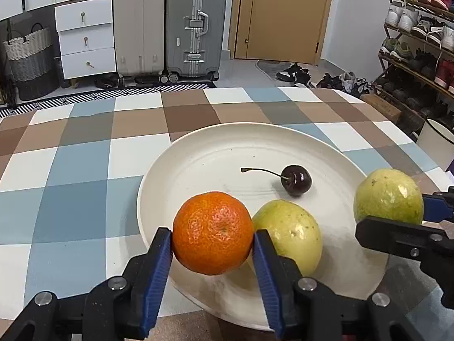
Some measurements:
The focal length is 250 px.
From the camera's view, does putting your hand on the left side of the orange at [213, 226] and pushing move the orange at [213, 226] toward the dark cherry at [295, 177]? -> Yes
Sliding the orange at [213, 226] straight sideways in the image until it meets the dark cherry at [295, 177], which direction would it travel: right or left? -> Right
